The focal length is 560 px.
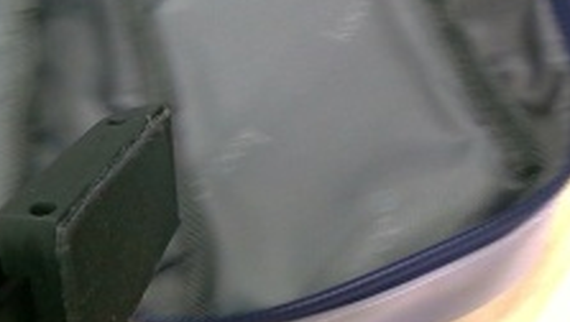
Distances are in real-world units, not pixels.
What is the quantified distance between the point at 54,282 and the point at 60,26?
0.501 ft

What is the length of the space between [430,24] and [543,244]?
8.0 cm

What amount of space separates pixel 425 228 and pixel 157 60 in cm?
10.4

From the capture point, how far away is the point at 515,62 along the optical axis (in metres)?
0.18

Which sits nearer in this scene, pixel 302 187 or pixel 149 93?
pixel 302 187

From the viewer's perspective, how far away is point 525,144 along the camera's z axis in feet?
0.54

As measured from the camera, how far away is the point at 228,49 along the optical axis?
7.41 inches

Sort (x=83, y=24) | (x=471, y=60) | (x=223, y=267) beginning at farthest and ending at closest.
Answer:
1. (x=83, y=24)
2. (x=471, y=60)
3. (x=223, y=267)

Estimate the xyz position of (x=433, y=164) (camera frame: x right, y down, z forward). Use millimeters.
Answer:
(44, 1, 162)

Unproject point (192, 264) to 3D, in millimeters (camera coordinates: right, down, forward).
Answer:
(-24, 27, 154)

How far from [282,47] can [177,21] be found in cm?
3.9

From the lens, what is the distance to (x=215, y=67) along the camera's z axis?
0.19 m

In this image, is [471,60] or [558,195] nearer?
[558,195]

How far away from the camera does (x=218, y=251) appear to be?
6.14 inches

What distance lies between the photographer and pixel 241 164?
0.17 meters

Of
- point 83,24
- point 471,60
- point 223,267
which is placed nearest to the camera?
point 223,267

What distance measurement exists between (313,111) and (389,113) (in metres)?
0.02

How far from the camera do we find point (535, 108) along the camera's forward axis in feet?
0.55

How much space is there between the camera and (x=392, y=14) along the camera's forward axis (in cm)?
18.7

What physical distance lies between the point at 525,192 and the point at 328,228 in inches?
2.27

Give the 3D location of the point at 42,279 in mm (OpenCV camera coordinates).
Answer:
(-29, 14, 70)

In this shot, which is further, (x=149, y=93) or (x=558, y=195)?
(x=149, y=93)

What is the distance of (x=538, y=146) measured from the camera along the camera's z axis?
0.16 meters
